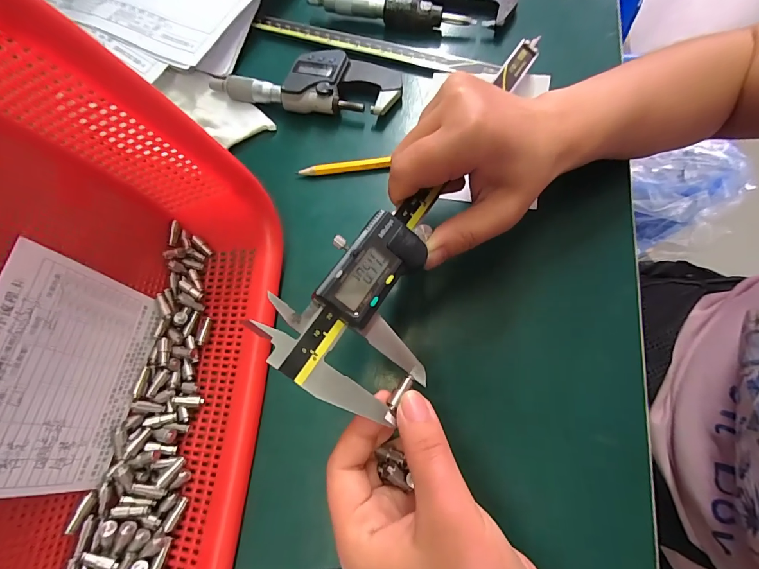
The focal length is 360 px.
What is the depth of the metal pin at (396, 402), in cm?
17.7
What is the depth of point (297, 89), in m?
0.294
